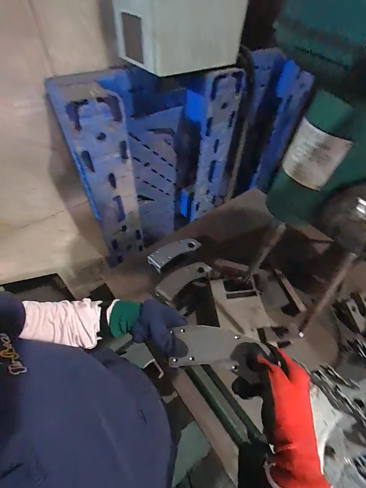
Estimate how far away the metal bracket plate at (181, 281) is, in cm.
65.5
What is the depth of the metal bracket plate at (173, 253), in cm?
72.5
